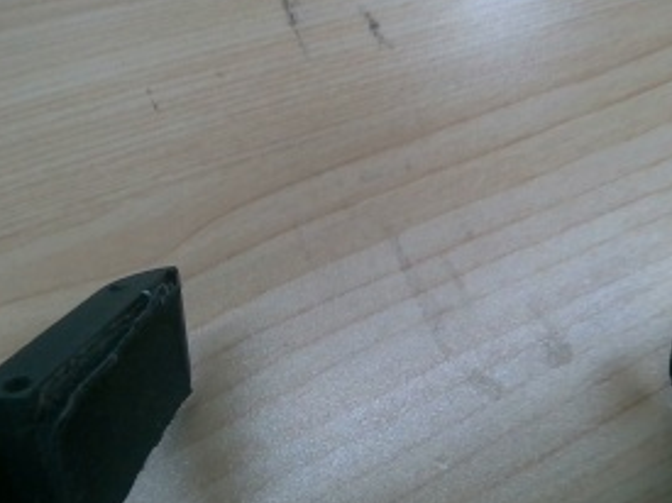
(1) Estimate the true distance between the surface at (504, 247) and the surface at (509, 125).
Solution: 35 millimeters
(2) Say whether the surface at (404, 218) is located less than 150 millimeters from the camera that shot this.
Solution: Yep
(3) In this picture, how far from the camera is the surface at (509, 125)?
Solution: 129 millimeters
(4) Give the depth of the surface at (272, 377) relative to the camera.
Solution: 105 millimeters
